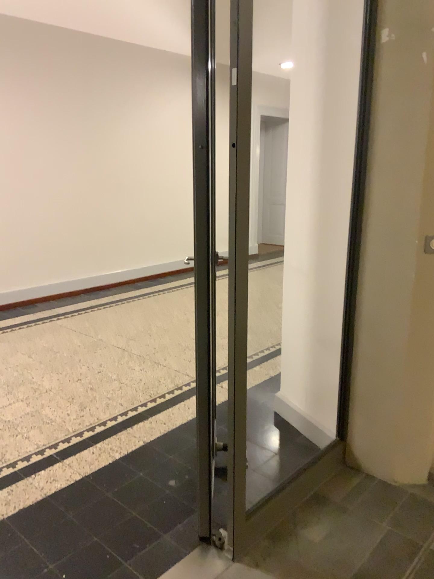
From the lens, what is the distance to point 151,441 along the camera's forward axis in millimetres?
2678

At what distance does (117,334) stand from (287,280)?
2.17 meters

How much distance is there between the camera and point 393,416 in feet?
7.55

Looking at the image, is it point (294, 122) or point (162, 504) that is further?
point (294, 122)

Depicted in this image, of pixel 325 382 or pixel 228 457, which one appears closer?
pixel 228 457

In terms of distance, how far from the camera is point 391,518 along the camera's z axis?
6.88ft

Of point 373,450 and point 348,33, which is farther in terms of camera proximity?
point 373,450

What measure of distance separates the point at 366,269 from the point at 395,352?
41cm

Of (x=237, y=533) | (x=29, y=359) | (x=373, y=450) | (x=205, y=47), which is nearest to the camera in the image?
(x=205, y=47)

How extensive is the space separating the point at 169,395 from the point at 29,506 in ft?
3.98

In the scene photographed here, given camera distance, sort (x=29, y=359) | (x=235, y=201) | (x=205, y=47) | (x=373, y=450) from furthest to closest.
1. (x=29, y=359)
2. (x=373, y=450)
3. (x=235, y=201)
4. (x=205, y=47)

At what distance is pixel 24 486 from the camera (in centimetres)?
229

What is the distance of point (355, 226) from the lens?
227 cm

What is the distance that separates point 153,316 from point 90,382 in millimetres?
1524

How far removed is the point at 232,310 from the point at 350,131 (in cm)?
106

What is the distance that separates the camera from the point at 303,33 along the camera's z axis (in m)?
2.46

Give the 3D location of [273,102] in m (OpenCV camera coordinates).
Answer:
(0.46, -1.45, 3.83)

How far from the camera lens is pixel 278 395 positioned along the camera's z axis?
2.92m

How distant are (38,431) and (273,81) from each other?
9.96 ft

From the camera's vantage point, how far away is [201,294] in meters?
1.74

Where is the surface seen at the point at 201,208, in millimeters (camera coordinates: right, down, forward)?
(-51, -259, 1658)

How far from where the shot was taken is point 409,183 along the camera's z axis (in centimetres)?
205

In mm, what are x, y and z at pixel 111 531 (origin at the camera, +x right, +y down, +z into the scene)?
(-442, 1041, 2014)
